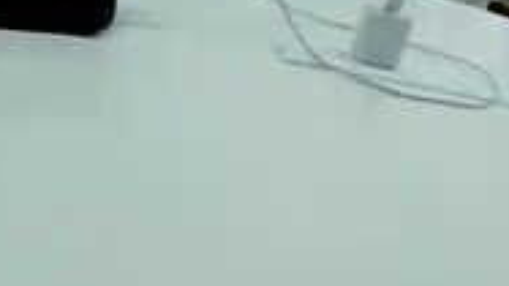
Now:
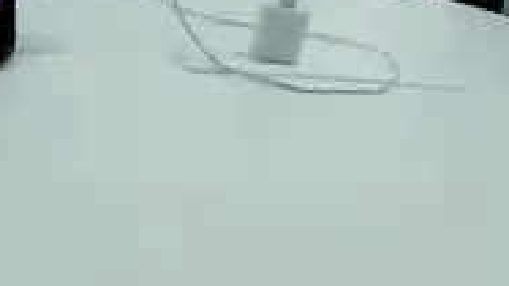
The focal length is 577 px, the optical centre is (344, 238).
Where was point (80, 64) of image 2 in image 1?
[178, 42]
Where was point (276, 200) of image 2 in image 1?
[362, 193]
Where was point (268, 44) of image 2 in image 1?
[369, 47]
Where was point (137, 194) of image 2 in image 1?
[220, 168]
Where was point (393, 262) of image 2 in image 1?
[475, 269]
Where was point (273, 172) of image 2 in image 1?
[362, 167]
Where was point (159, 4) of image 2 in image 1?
out of view
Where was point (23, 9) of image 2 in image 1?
out of view
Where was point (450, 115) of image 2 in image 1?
out of view
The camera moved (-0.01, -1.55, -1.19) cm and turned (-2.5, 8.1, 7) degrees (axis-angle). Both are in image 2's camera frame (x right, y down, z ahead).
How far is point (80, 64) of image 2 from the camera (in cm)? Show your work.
Same point in image 1: (178, 42)
Lens distortion: too large to triangulate
Estimated depth ≈ 42.0 cm
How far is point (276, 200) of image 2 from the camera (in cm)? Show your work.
Same point in image 1: (362, 193)
Lens distortion: small
Without the rotation = (362, 193) rotated by (2.5, -8.1, -7) degrees = (273, 170)
Parallax in y = 170 - 200 = -30 px
Pixels from centre = 170 - 238 = -68 px
Depth = (focal length * move down - pixels from centre * move ahead) / parallax = (577 * (-1.55) - (-68) * (-1.19)) / (-30) = (-894.35 - 80.92) / (-30) = -975.27 / (-30) = 32.5 cm
